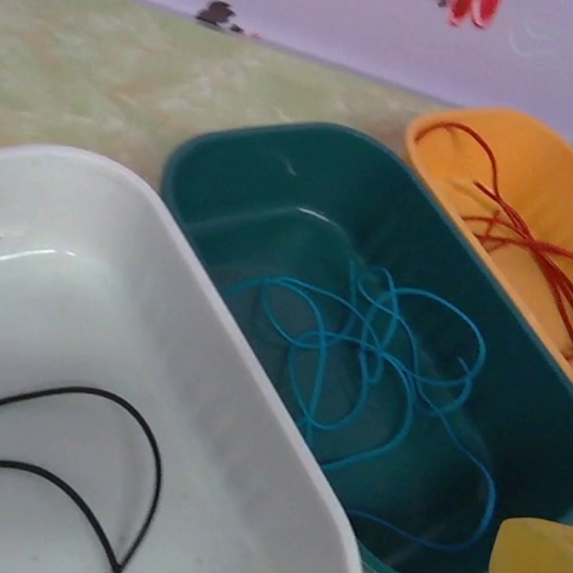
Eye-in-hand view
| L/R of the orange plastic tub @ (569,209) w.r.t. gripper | Right |
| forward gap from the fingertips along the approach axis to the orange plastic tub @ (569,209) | 0.340 m |
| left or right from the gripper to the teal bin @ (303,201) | Right |
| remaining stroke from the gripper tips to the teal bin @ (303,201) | 0.293 m |
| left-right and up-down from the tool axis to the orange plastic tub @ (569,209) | Right by 0.260 m; down by 0.045 m |
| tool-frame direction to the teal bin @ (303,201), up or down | Down |
